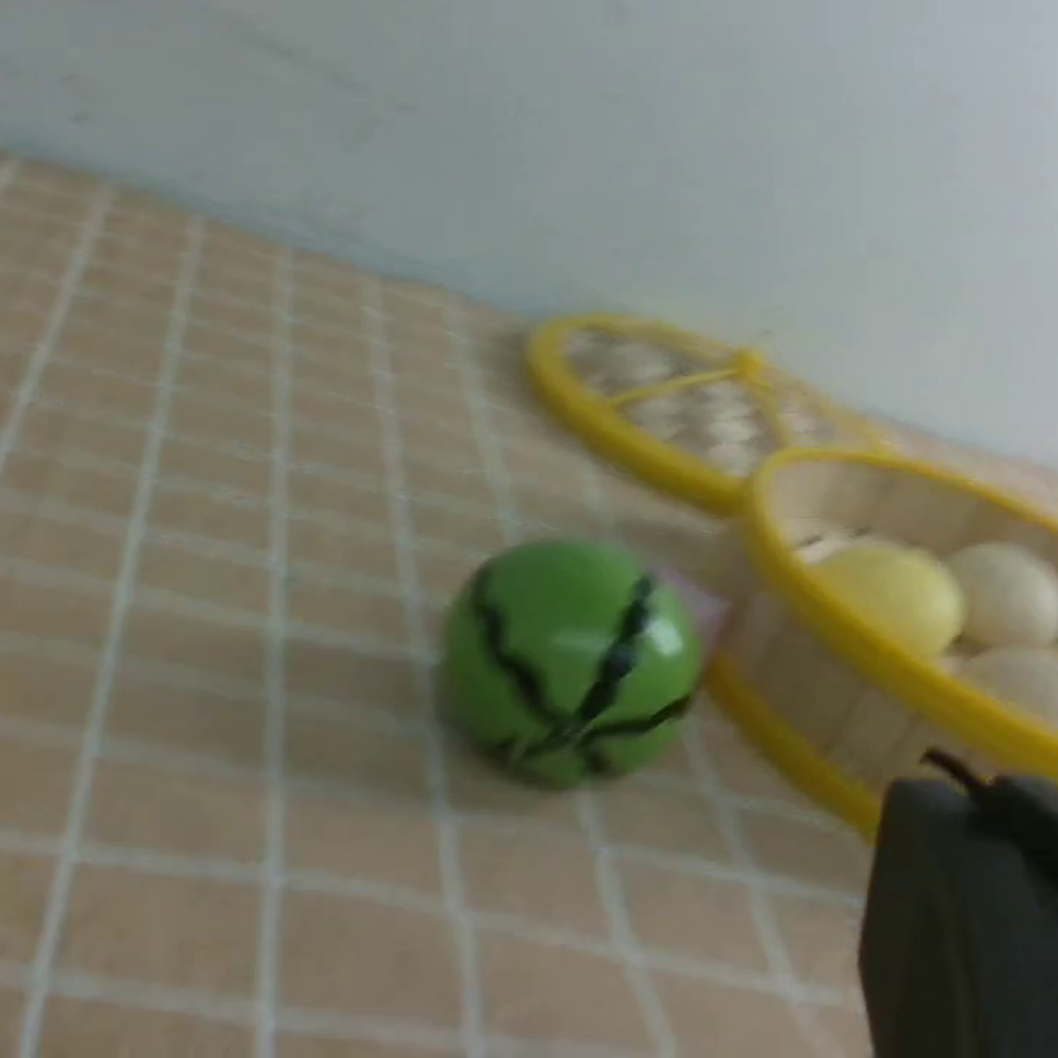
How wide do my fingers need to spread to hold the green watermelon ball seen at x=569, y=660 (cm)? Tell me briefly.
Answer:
Best guess: 7.5 cm.
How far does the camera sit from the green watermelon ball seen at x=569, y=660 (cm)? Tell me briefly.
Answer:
36.2 cm.
